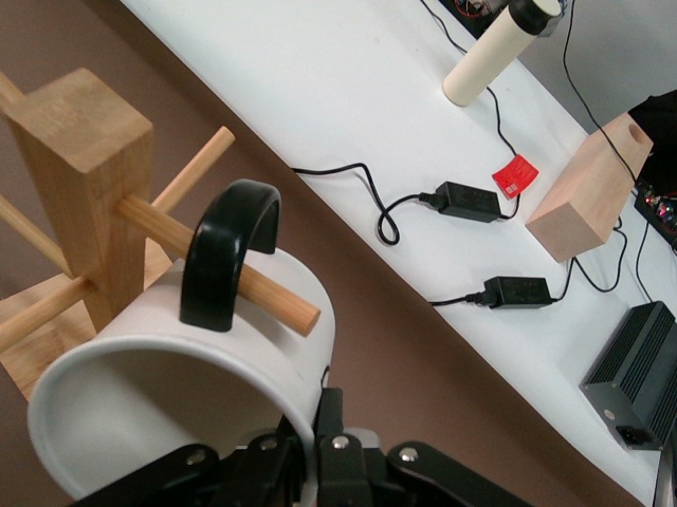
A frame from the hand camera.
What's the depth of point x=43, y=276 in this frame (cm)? The depth is 38.0 cm.
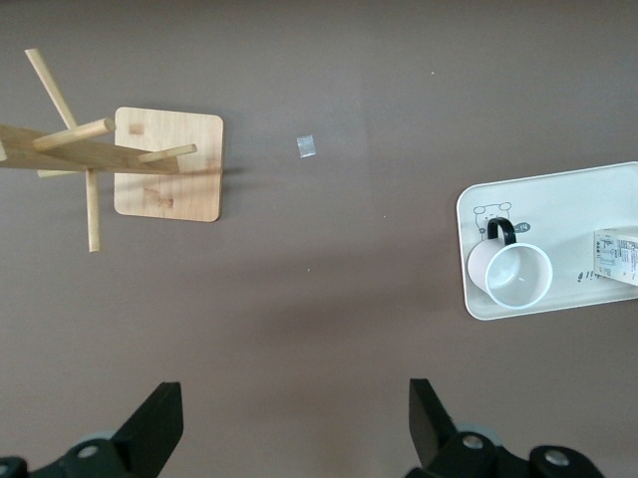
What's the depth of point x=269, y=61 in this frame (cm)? The depth is 56.7 cm.
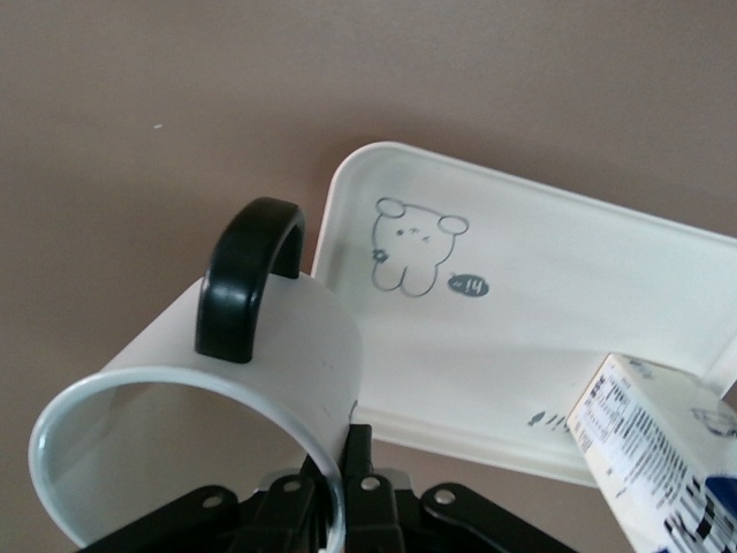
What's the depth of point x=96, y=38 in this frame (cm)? The depth is 24.7 cm.
